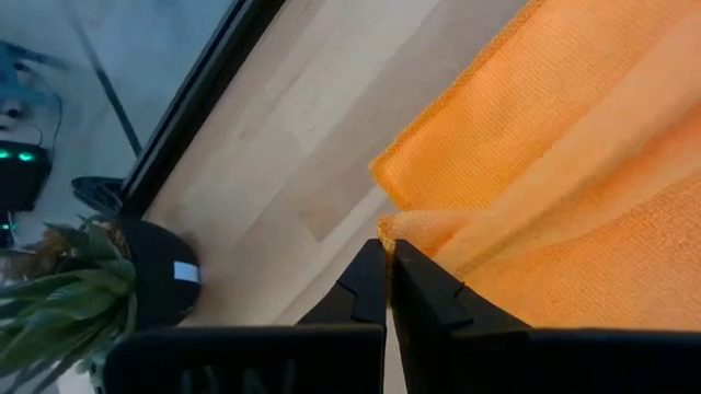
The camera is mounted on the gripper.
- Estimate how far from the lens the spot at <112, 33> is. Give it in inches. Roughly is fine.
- 82 in
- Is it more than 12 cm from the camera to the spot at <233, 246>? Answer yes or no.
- Yes
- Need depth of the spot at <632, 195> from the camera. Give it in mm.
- 134 mm
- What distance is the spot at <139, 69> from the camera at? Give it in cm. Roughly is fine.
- 191 cm
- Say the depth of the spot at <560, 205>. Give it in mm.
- 143 mm
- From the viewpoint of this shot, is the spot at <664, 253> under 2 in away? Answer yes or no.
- No
